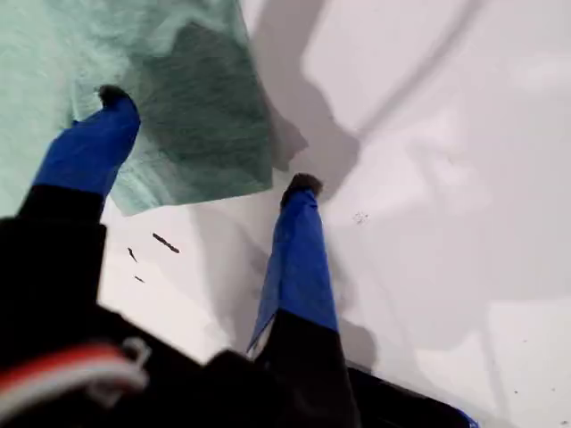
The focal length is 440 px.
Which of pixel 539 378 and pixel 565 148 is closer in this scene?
pixel 565 148

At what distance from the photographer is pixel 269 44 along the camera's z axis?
0.152 meters

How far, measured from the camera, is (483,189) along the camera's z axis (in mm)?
160

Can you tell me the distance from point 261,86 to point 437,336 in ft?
0.471

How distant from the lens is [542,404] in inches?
8.64

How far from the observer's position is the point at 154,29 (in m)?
0.158

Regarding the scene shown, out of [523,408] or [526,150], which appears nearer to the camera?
[526,150]

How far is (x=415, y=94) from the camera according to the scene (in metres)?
0.149

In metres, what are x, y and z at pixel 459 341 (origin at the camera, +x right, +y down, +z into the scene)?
(0.084, 0.061, 0.210)

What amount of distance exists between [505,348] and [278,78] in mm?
159

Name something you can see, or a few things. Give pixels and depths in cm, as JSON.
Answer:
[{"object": "sleeve", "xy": [191, 125], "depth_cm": 17.5}]

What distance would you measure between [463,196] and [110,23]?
14.5 centimetres

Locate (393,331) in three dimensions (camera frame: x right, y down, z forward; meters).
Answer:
(0.055, 0.058, 0.218)

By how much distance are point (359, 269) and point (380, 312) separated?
2.8 centimetres

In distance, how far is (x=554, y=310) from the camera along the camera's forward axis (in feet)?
0.603

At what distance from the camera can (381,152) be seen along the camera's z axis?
0.540 ft

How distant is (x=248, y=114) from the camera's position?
16.7cm
